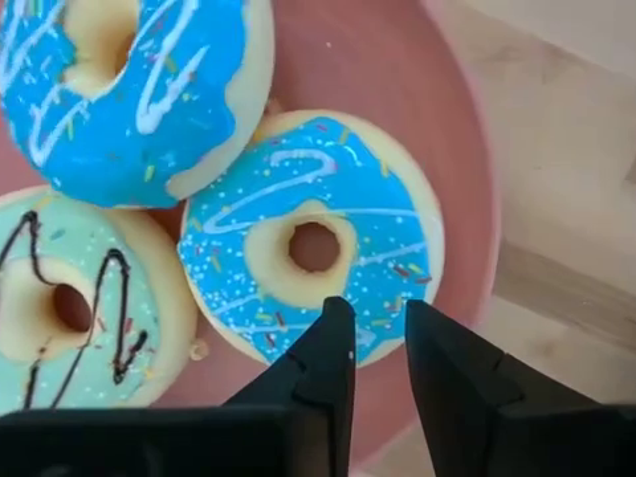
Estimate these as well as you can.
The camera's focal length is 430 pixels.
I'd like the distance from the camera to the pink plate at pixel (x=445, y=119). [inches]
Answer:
5.1 inches
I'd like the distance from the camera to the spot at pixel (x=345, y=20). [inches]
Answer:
5.1 inches
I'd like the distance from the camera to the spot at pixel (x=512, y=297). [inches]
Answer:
5.9 inches
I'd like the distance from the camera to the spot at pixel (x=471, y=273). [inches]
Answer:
5.3 inches
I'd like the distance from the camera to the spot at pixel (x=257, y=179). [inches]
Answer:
4.4 inches
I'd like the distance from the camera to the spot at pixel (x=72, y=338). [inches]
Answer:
5.2 inches
